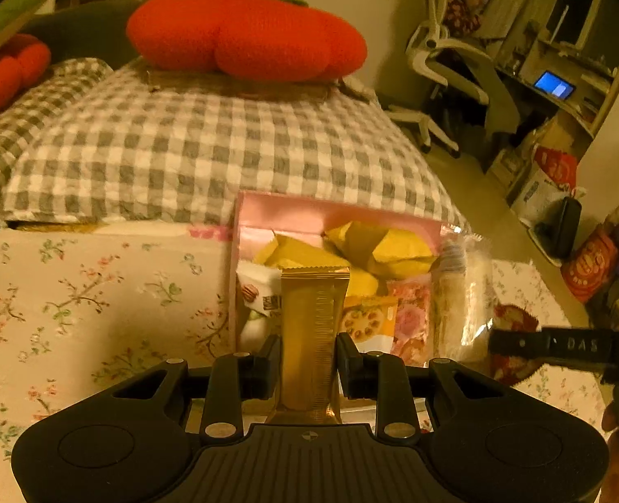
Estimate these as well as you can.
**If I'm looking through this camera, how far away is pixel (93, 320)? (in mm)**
185 millimeters

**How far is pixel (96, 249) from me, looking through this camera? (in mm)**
226 millimeters

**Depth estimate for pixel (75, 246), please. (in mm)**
218 millimeters

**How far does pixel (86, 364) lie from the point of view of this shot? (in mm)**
162 millimeters

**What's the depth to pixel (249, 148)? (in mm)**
287 millimeters

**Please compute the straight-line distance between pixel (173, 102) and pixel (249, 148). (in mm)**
124 millimeters

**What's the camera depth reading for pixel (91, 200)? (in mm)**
236 millimeters

